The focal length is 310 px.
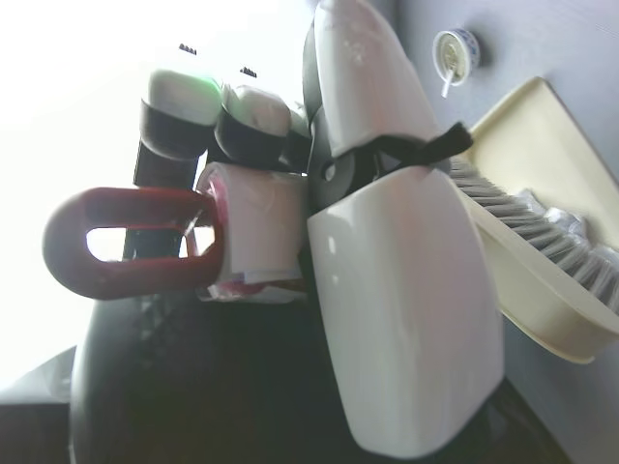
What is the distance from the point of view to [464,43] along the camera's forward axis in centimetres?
20.4
